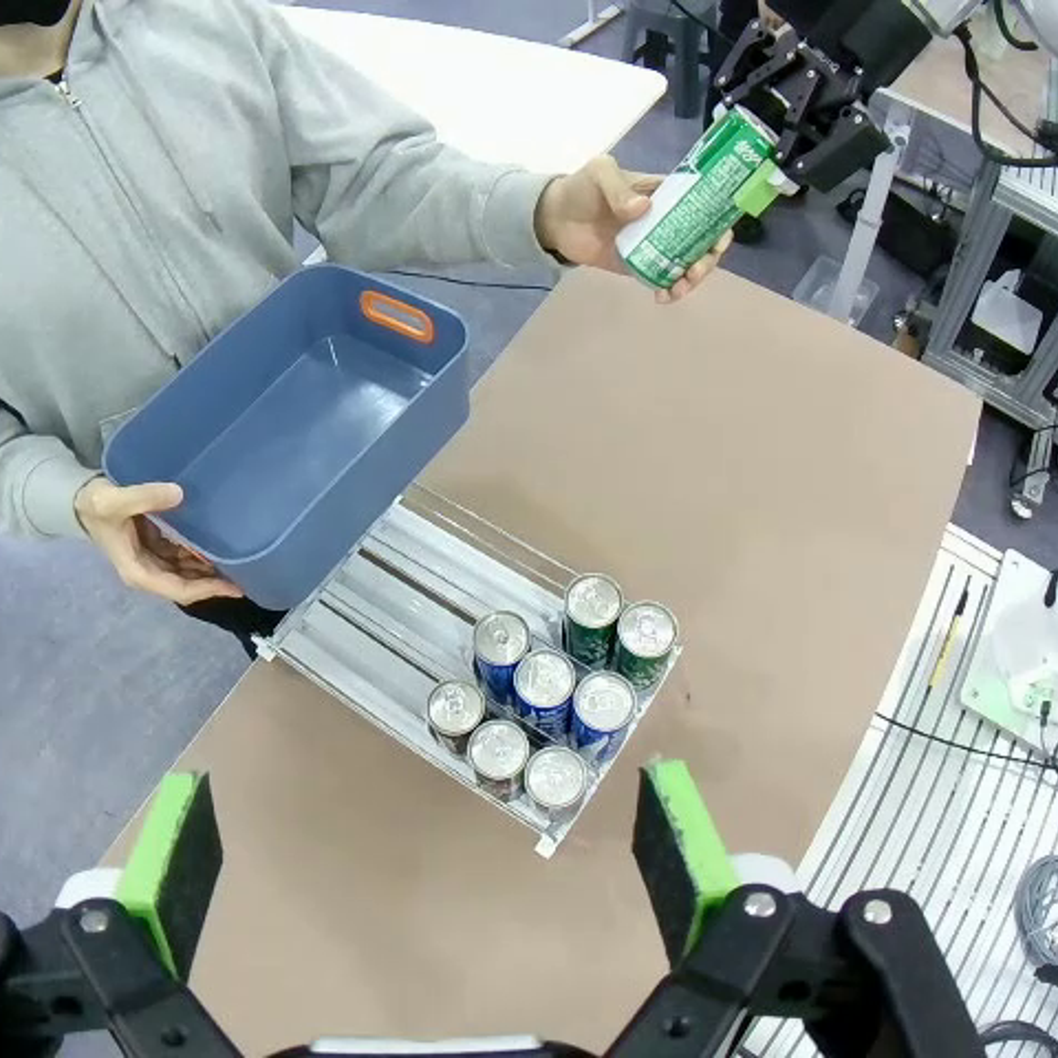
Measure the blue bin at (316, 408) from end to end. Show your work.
True size ~ 28.9 cm
Edges: (186, 543), (410, 294)
Size in pixels = sqrt((410 - 186)**2 + (543 - 294)**2) = 335 px
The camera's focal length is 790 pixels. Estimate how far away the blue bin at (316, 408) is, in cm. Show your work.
Distance from the camera = focal length * true size / size in pixels = 790 * 28.9 / 335 = 68.2 cm
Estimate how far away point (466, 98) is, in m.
1.30
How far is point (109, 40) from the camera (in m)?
0.52
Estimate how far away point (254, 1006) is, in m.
0.68
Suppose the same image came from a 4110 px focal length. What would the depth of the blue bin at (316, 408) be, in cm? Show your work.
Distance from the camera = focal length * true size / size in pixels = 4110 * 28.9 / 335 = 354.6 cm
